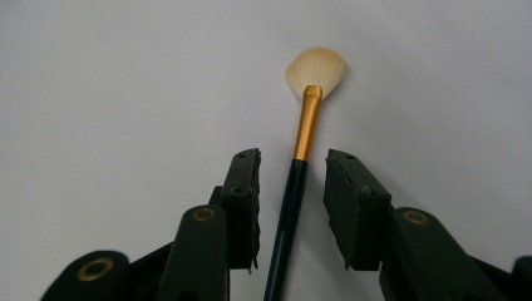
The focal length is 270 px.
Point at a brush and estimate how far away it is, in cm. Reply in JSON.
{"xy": [315, 72], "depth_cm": 12.8}
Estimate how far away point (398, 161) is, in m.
0.118
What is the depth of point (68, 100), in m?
0.154
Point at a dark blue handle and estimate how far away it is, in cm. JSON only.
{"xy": [294, 190], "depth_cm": 11.8}
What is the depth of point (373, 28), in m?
0.132
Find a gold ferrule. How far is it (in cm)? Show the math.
Position in the image: (313, 94)
Opposite edges: (302, 159), (314, 86)
Apparent size = sqrt((314 - 302)^2 + (159 - 86)^2) = 74 px
True size ≈ 3.4 cm
Distance = focal length * true size / apparent size = 270 * 3.4 / 74 = 12.4 cm
